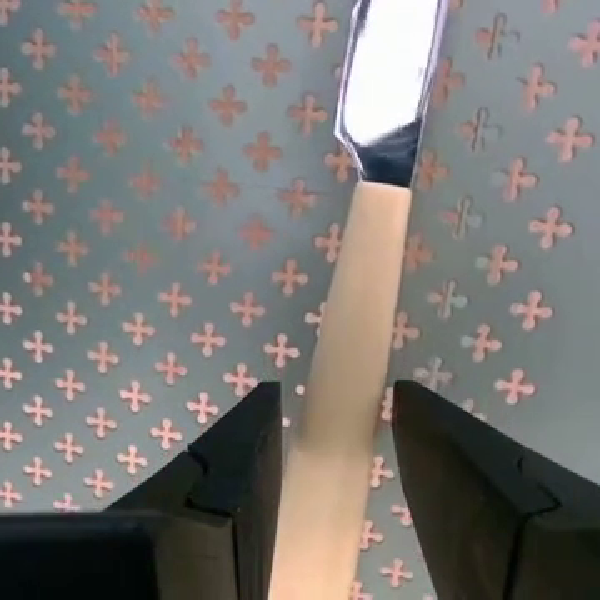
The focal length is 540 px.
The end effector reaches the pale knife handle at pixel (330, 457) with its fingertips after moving 0.2 centimeters to the left, 0.5 centimeters down and 1.3 centimeters back.
